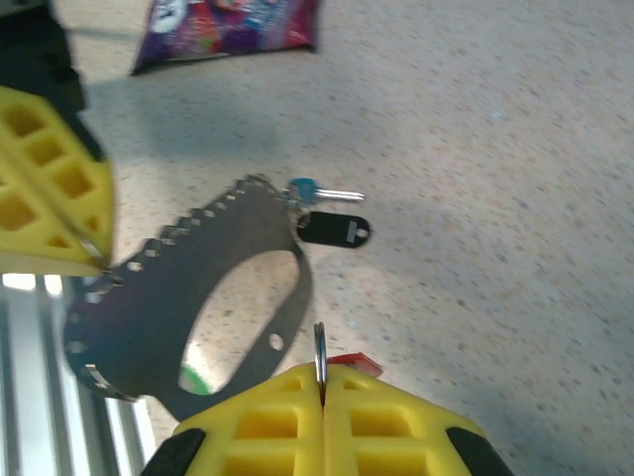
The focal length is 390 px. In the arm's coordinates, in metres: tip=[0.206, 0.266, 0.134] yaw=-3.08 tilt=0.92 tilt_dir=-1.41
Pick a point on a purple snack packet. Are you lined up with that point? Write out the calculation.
Purple snack packet: at (185, 29)
Where the gripper would land, going straight down: (355, 409)
Error right in the picture ≈ -0.124 m
Error up in the picture ≈ 0.290 m
Picture right, in the arm's axes = (cos(yaw), sin(yaw)) = (cos(-3.08), sin(-3.08)) = (-0.998, -0.062)
Picture up, in the arm's axes = (-sin(yaw), cos(yaw)) = (0.062, -0.998)
Move = error right * picture right + error up * picture up = -0.124 * (-0.998, -0.062) + 0.290 * (0.062, -0.998) = (0.142, -0.282) m
Target = tip + move = (0.206, 0.266) + (0.142, -0.282) = (0.348, -0.016) m
Length of the move = sqrt(0.142^2 + (-0.282)^2) = 0.316 m
Lined up (within 0.02 m)? 0.316 >= 0.02, so no
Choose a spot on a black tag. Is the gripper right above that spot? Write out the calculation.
Black tag: at (327, 228)
Where the gripper would land, going straight down: (355, 409)
Error right in the picture ≈ -0.013 m
Error up in the picture ≈ 0.106 m
Picture right, in the arm's axes = (cos(yaw), sin(yaw)) = (cos(-3.08), sin(-3.08)) = (-0.998, -0.062)
Picture up, in the arm's axes = (-sin(yaw), cos(yaw)) = (0.062, -0.998)
Move = error right * picture right + error up * picture up = -0.013 * (-0.998, -0.062) + 0.106 * (0.062, -0.998) = (0.020, -0.105) m
Target = tip + move = (0.206, 0.266) + (0.020, -0.105) = (0.226, 0.161) m
Length of the move = sqrt(0.020^2 + (-0.105)^2) = 0.107 m
Lined up (within 0.02 m)? 0.107 >= 0.02, so no
